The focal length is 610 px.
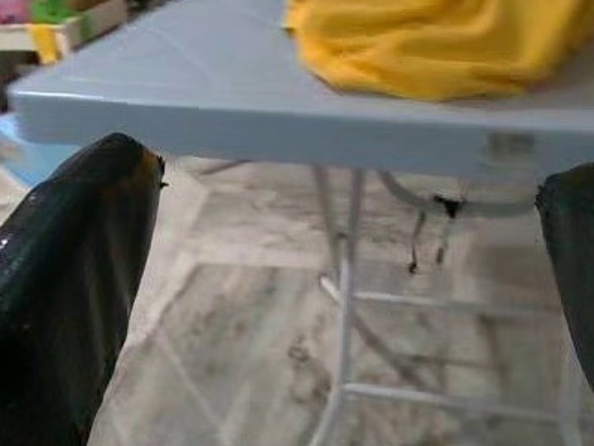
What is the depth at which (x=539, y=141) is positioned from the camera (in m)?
0.389

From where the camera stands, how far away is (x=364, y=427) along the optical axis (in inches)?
44.50

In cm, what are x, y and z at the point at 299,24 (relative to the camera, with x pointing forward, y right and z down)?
(50.5, 0.2, -16.7)

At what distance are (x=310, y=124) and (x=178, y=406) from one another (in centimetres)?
90.4

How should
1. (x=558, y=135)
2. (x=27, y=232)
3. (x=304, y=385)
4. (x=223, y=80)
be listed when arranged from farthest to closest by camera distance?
(x=304, y=385) → (x=223, y=80) → (x=558, y=135) → (x=27, y=232)

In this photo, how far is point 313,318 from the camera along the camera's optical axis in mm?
1373

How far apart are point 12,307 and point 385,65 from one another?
0.394 meters

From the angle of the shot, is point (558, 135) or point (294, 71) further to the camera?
point (294, 71)

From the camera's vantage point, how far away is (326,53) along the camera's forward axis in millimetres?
479

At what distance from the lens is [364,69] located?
17.31 inches

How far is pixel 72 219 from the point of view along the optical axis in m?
0.071

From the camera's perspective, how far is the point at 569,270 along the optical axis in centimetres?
9.2

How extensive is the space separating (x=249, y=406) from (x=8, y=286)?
3.852 feet

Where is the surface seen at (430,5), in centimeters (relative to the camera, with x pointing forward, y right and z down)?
(43.8, 9.8, -16.0)

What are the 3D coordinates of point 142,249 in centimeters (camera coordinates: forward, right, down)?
(9.5, -2.4, 0.4)

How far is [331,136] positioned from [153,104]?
0.139 m

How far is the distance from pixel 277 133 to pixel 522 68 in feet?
0.570

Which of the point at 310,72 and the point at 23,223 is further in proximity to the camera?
the point at 310,72

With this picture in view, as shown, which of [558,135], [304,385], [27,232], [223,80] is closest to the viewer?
[27,232]

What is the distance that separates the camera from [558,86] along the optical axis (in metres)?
0.425

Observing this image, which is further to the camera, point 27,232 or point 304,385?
point 304,385

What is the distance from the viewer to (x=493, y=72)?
0.402 m
